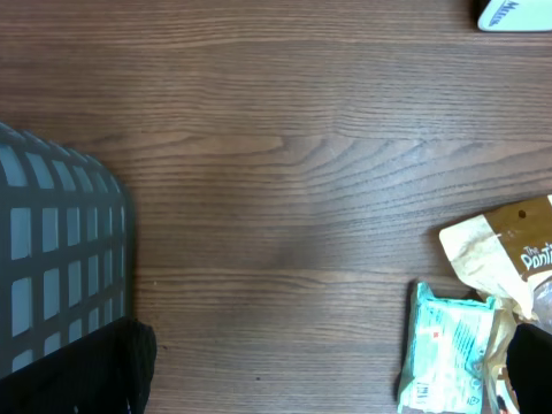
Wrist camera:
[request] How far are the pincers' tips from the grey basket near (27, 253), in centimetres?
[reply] 17.2
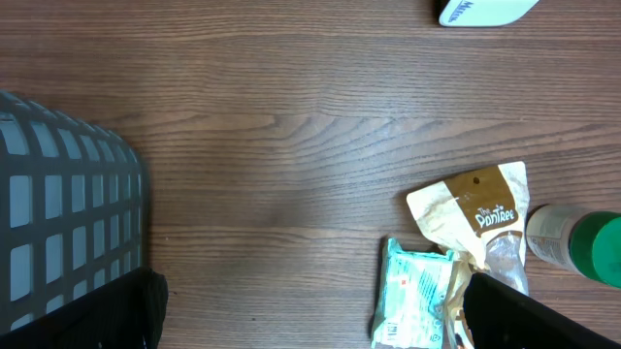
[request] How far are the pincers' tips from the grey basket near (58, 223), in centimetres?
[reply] 17.2
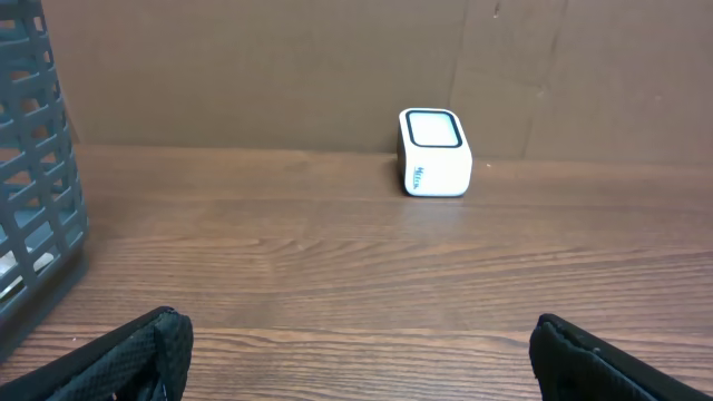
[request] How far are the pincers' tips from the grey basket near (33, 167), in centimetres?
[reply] 28.3
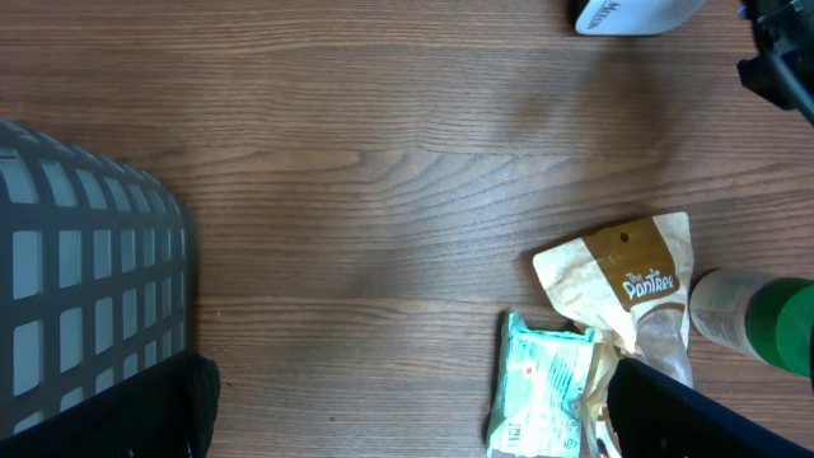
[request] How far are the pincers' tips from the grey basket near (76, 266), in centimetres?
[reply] 17.2
